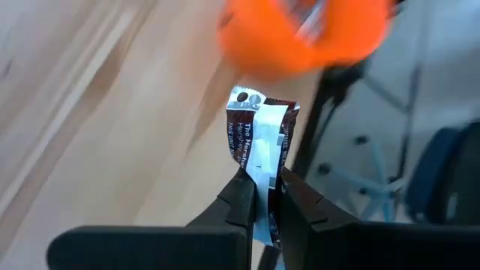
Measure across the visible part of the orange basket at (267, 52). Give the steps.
True size ≈ 15.8 cm
Edges: (220, 40), (382, 40)
Size in the image = 382 - 220 = 162 px
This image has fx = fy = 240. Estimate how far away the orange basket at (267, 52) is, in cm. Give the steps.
Depth = focal length × true size / size in the image = 240 × 15.8 / 162 = 23.4 cm
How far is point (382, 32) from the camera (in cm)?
21.7
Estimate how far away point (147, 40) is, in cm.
24.0
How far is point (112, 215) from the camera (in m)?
0.21
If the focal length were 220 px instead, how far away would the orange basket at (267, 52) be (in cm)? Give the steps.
Depth = focal length × true size / size in the image = 220 × 15.8 / 162 = 21.5 cm
